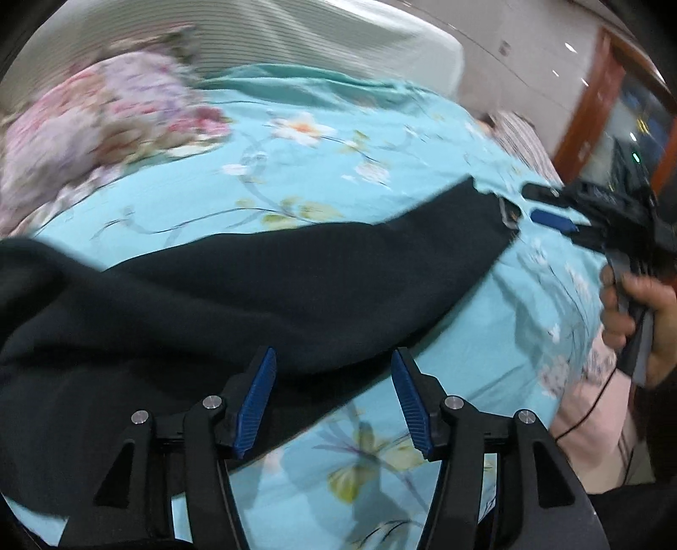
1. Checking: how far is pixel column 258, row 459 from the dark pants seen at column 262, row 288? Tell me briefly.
It's about 11.2 cm.
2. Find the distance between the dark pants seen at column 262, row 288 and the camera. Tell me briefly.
Close to 17.2 cm.
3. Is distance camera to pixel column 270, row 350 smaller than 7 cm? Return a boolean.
false
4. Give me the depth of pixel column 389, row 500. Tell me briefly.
The camera is 12.5 cm from pixel column 389, row 500.
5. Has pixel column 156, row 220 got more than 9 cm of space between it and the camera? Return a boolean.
true
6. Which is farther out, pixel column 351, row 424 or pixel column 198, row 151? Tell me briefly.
The farther one is pixel column 198, row 151.
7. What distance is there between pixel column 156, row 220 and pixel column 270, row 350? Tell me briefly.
Straight line: 20.9 cm.
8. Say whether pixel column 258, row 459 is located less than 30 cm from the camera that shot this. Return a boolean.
true
